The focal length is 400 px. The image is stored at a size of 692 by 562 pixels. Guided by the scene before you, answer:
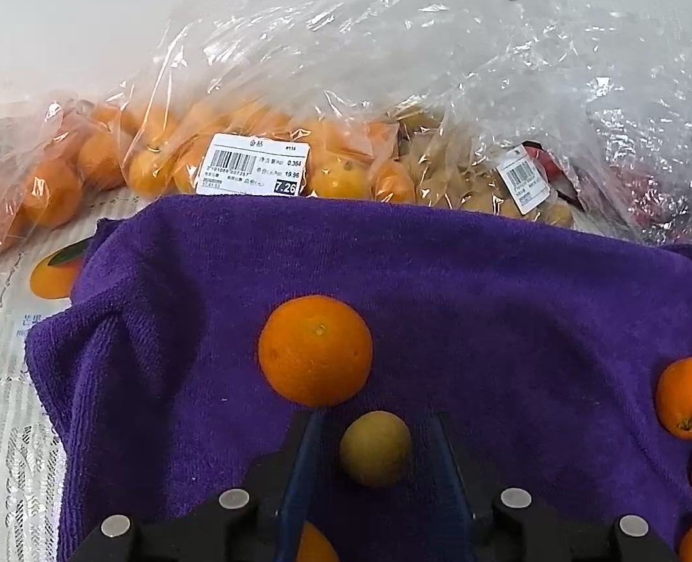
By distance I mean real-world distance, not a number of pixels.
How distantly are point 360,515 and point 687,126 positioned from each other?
31.5 centimetres

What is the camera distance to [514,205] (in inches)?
8.43

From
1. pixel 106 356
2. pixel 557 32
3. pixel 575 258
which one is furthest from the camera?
pixel 557 32

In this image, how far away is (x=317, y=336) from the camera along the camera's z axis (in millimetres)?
130

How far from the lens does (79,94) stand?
226 mm

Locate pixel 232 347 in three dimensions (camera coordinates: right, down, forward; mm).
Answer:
(-45, 26, 154)

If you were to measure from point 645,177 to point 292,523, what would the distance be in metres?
0.311

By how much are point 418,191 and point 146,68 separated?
18.9cm

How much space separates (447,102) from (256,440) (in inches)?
8.79

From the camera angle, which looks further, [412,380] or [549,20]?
[549,20]

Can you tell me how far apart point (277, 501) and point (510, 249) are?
161mm

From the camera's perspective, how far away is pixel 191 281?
6.24 inches

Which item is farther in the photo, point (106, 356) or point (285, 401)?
point (285, 401)

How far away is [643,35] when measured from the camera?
0.555 ft

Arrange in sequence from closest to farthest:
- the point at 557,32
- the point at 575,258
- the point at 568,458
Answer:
the point at 568,458, the point at 575,258, the point at 557,32

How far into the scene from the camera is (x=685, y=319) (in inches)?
7.58

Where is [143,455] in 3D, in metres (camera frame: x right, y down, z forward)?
(-0.068, 0.056, 0.112)

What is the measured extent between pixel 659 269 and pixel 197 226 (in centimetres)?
26.1

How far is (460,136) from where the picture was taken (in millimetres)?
225

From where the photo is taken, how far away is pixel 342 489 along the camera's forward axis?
0.405 ft

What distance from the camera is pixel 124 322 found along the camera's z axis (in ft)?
0.402

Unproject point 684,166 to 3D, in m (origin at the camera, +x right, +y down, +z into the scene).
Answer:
(0.245, -0.093, 0.209)
